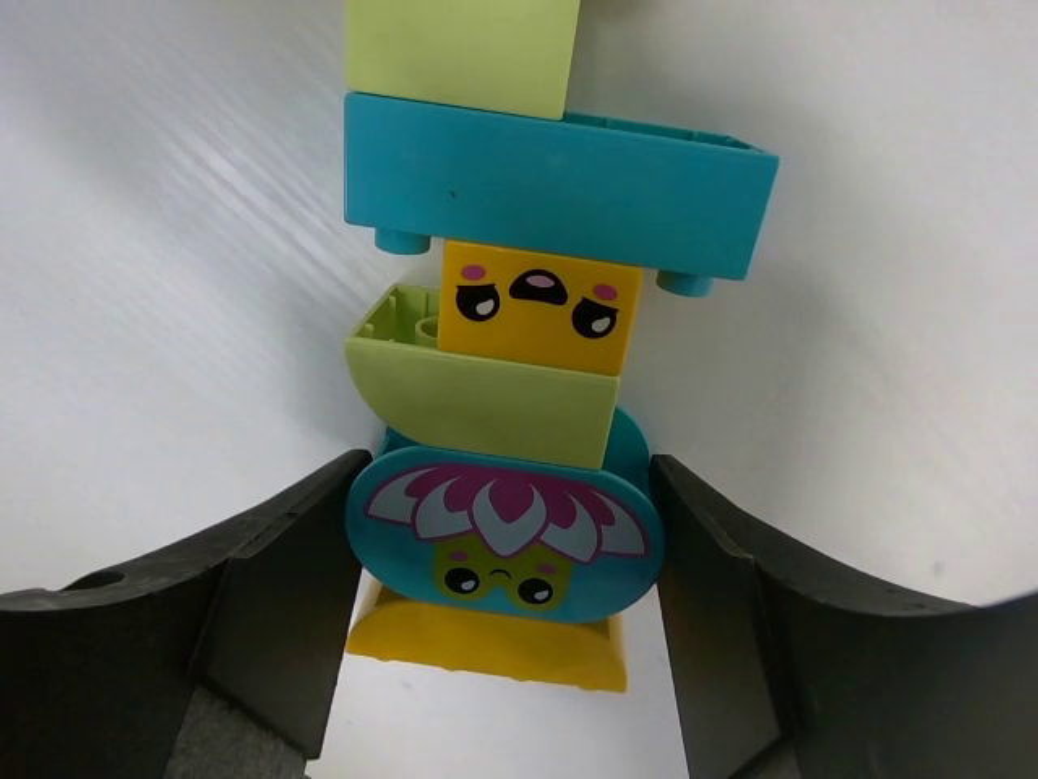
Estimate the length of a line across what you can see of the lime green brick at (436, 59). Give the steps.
True span ≈ 3.0 cm
Edges: (346, 59), (570, 59)
Span in the image = 570 - 346 = 224 px
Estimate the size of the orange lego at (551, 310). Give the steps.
True span ≈ 3.0 cm
Edges: (441, 294), (632, 322)
Span in the image = √((632 - 441)² + (322 - 294)²) = 193 px
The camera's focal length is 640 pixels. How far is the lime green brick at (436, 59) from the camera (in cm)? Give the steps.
Distance from the camera = focal length × true span / span in the image = 640 × 3.0 / 224 = 8.6 cm
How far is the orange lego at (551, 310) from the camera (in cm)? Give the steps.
Distance from the camera = focal length × true span / span in the image = 640 × 3.0 / 193 = 9.9 cm
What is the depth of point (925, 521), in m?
0.155
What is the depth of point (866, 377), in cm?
13.9
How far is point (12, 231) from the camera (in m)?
0.132
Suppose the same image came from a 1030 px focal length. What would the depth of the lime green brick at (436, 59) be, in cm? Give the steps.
Distance from the camera = focal length × true span / span in the image = 1030 × 3.0 / 224 = 13.8 cm
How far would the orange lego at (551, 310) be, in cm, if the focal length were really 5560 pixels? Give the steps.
Distance from the camera = focal length × true span / span in the image = 5560 × 3.0 / 193 = 86.4 cm
